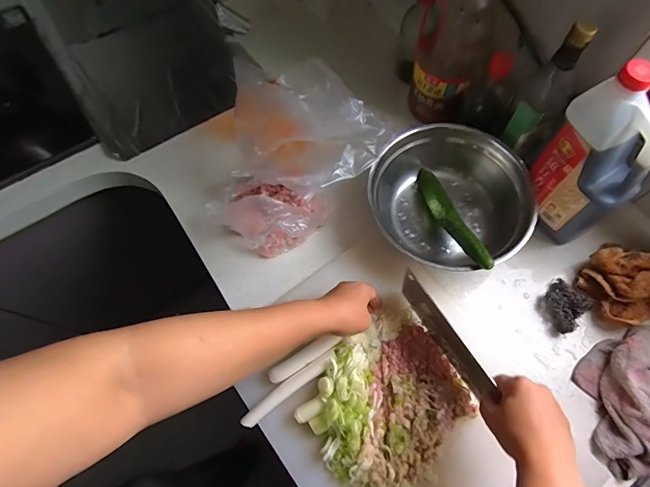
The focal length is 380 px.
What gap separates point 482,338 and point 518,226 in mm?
176

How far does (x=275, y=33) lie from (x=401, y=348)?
731mm

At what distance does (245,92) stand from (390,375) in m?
0.455

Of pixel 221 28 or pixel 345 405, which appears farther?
pixel 221 28

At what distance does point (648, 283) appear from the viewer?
1.639 ft

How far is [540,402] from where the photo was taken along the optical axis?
374 millimetres

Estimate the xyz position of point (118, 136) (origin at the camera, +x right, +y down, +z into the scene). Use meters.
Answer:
(-0.398, -0.208, 0.784)

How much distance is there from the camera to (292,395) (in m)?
0.525

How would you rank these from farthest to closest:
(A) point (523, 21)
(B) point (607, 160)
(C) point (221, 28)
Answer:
1. (C) point (221, 28)
2. (A) point (523, 21)
3. (B) point (607, 160)

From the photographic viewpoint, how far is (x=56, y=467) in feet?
0.860

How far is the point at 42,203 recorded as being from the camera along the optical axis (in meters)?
0.739

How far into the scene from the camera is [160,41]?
926mm

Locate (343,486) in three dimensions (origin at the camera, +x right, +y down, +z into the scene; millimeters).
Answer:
(25, 310, 485)

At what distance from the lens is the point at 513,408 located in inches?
14.53

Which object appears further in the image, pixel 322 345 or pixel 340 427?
pixel 322 345

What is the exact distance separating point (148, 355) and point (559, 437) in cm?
39.1

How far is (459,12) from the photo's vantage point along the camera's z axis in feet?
1.707

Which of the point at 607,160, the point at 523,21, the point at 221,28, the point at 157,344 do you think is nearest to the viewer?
the point at 157,344

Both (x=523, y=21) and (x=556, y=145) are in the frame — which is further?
(x=523, y=21)

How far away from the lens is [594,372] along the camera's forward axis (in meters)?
0.519

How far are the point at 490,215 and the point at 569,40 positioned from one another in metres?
0.256

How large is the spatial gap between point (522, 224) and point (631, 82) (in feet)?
0.694

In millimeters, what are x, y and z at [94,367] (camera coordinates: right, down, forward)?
(-169, 92, 299)
